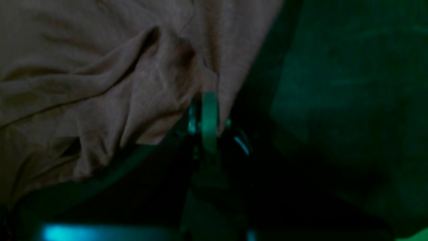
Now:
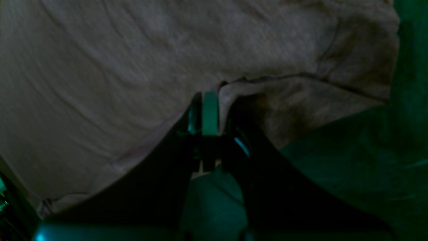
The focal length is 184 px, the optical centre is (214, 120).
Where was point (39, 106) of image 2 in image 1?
out of view
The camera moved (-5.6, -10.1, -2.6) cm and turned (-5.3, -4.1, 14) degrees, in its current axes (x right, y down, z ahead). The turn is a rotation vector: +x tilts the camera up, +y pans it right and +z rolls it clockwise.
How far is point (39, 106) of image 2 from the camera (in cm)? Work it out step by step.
Same point in image 1: out of view, so can't triangulate
Depth by eye ≈ 25.2 cm
